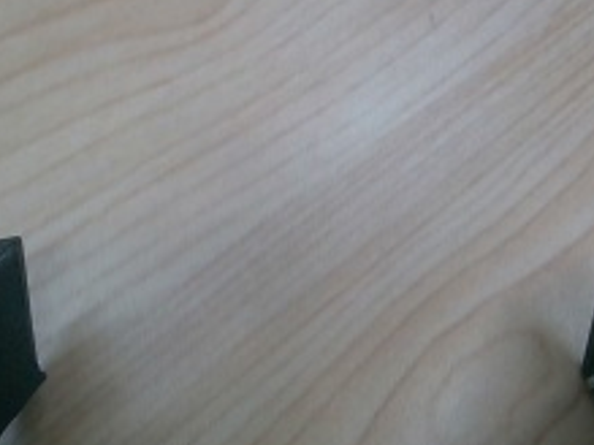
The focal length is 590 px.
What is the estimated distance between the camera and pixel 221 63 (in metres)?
0.13

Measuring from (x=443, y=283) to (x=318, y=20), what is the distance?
0.07 meters

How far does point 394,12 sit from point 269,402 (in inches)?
3.57

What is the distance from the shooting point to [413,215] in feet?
0.37

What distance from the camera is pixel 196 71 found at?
12.7cm

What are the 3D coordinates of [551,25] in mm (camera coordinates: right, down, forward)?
(56, -43, 136)

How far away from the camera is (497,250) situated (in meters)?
0.11

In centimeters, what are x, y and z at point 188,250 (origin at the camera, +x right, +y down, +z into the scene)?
(-2.0, 0.5, 10.8)

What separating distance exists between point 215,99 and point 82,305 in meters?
0.05

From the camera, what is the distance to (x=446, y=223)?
0.370 feet

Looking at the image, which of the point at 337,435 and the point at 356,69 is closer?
the point at 337,435

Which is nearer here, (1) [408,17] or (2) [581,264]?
(2) [581,264]

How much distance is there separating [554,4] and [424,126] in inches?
1.85

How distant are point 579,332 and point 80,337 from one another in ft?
0.28

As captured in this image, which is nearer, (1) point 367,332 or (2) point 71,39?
(1) point 367,332

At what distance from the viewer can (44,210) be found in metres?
0.11

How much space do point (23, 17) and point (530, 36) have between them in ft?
0.37

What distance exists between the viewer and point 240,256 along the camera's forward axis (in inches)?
4.25

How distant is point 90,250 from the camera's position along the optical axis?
4.22 inches

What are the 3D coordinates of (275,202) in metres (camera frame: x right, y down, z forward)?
(-0.004, -0.004, 0.113)

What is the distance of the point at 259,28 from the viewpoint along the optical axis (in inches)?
5.23
